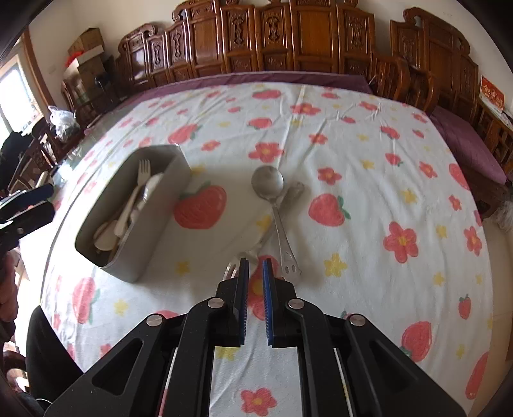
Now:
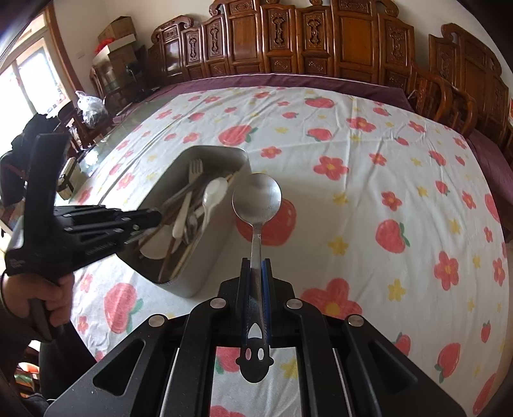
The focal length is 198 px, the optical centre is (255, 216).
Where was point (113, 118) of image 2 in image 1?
[84, 131]
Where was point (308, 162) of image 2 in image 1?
[244, 150]
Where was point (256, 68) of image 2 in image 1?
[218, 69]
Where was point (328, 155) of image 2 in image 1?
[264, 141]
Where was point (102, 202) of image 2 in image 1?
[70, 210]
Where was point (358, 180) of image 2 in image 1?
[293, 160]
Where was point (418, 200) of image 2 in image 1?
[362, 173]
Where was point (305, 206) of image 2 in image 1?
[235, 190]
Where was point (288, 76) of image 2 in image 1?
[247, 75]
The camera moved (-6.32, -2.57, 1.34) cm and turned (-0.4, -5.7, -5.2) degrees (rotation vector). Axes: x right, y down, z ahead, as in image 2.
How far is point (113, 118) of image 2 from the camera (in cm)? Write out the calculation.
In image 1: (84, 131)
Lens distortion: too large to triangulate
Depth by eye ≈ 119.0 cm
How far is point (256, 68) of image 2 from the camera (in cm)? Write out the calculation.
In image 1: (218, 69)
Lens distortion: too large to triangulate
Depth by eye ≈ 102.6 cm
